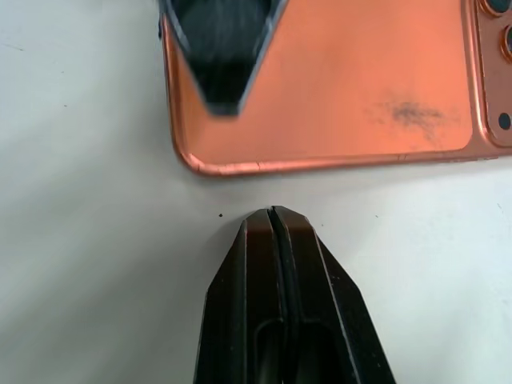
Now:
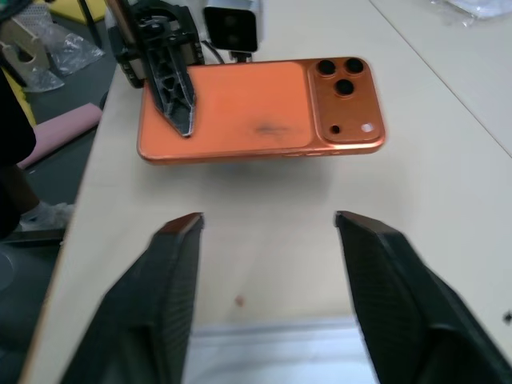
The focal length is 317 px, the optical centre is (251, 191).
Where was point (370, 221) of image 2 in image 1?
on the gripper
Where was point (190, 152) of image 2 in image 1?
moved
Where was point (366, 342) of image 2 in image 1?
on the gripper
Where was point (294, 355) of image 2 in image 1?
out of view
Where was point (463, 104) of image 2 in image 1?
out of view
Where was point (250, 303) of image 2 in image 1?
out of view
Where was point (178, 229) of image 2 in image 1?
on the gripper
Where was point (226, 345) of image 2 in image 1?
out of view
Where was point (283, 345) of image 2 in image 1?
out of view
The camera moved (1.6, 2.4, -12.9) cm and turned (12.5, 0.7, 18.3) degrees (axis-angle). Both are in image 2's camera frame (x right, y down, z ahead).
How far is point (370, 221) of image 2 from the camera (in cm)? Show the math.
Same point in image 1: it moves with the camera, so can't triangulate
Depth ≈ 8.9 cm
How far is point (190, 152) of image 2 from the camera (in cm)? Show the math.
Same point in image 1: it moved, so can't triangulate
Depth ≈ 19.4 cm
